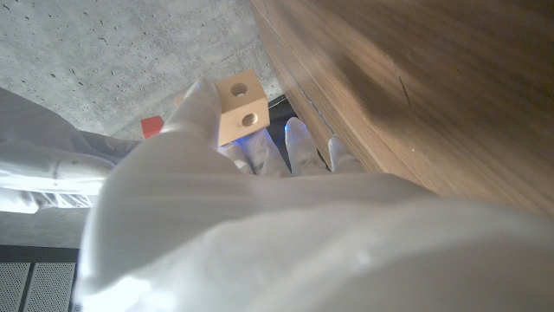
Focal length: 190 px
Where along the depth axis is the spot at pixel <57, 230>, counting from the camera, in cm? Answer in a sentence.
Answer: The depth at the spot at pixel <57, 230> is 99.0 cm.
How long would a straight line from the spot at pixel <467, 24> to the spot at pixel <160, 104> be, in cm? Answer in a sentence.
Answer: The distance from the spot at pixel <467, 24> to the spot at pixel <160, 104> is 81.5 cm.
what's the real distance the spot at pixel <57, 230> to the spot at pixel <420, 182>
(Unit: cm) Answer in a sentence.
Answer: The straight-line distance between the spot at pixel <57, 230> and the spot at pixel <420, 182> is 151.5 cm.
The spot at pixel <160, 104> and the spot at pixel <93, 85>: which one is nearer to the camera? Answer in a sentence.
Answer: Of the spot at pixel <160, 104> and the spot at pixel <93, 85>, the one in front from the camera's view is the spot at pixel <93, 85>.
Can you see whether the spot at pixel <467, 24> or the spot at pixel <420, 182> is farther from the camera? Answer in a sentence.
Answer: In terms of distance to the camera, between the spot at pixel <467, 24> and the spot at pixel <420, 182> the larger belongs to the spot at pixel <420, 182>.
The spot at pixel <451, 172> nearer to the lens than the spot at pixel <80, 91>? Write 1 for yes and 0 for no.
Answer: 1
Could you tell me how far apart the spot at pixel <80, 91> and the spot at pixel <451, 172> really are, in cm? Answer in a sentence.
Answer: The distance from the spot at pixel <80, 91> to the spot at pixel <451, 172> is 87.2 cm.
